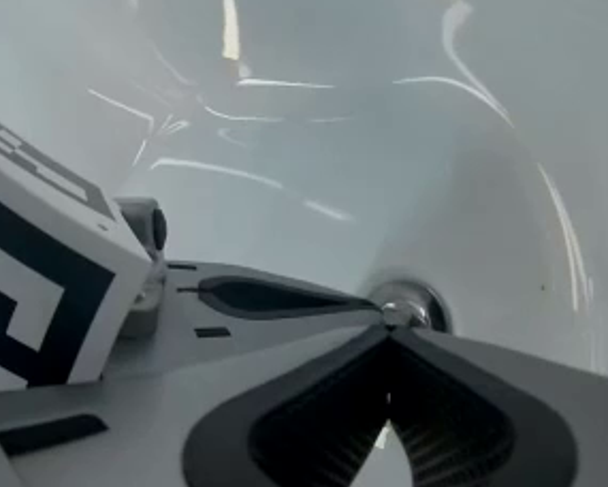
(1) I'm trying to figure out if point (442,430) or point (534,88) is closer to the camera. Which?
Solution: point (442,430)
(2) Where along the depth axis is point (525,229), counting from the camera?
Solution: 125 mm
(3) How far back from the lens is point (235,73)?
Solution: 249 mm
